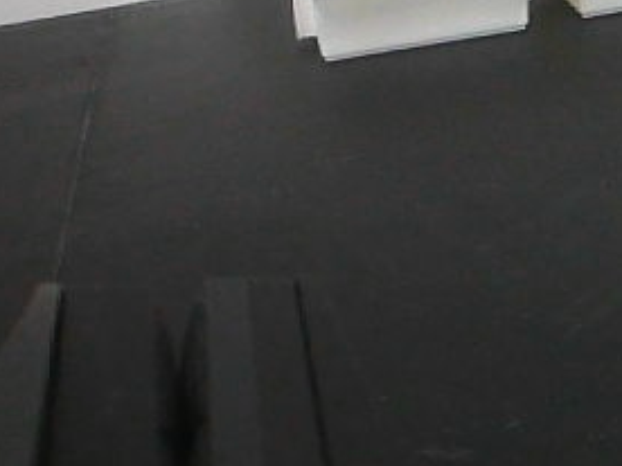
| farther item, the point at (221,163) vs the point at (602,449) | The point at (221,163). |
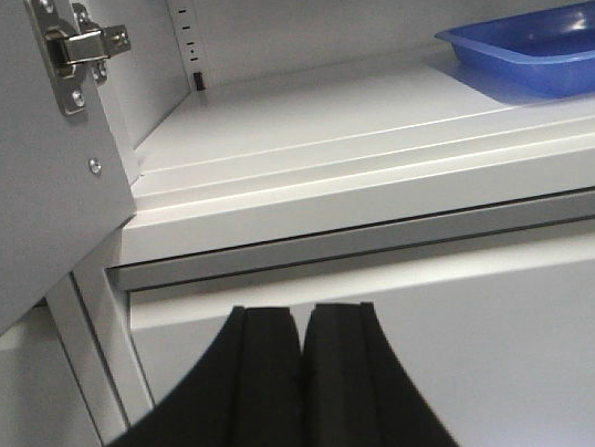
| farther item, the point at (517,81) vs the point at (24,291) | The point at (517,81). |
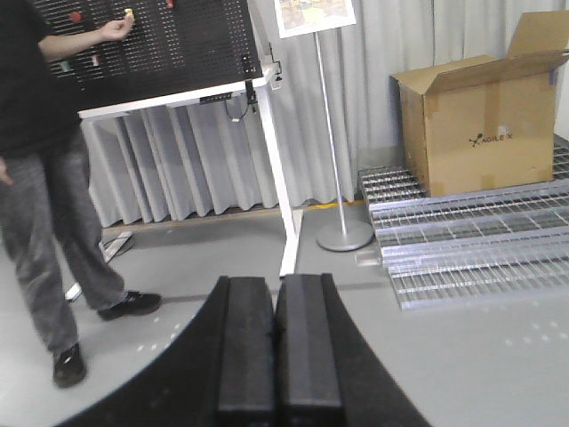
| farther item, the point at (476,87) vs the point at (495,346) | The point at (476,87). |
